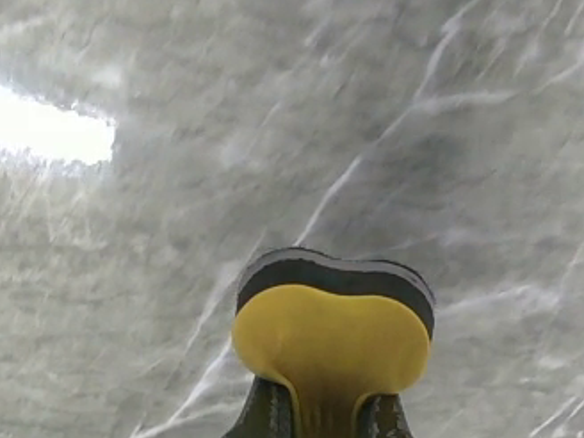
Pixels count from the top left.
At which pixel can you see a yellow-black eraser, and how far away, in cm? [332, 335], 12.5 cm
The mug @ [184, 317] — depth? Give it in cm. mug not found
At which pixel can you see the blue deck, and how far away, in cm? can't see any blue deck
